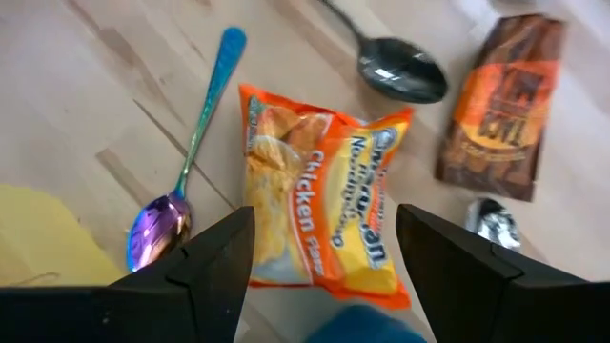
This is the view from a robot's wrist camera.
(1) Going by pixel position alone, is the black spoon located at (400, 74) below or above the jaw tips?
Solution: Above.
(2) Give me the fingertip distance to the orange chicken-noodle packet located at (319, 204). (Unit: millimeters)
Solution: 58 mm.
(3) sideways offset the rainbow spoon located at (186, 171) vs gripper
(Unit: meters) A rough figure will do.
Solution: Left 0.09 m.
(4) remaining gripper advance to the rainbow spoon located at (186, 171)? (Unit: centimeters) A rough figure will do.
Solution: 10 cm.
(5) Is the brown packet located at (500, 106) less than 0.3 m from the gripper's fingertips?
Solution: Yes.
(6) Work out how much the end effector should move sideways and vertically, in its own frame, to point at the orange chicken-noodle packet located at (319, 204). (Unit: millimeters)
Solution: Left 2 mm and down 20 mm.
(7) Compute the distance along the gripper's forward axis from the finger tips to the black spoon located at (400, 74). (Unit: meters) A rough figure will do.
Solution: 0.13 m.
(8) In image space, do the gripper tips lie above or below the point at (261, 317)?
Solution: Above.
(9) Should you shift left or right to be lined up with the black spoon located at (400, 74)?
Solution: Right.
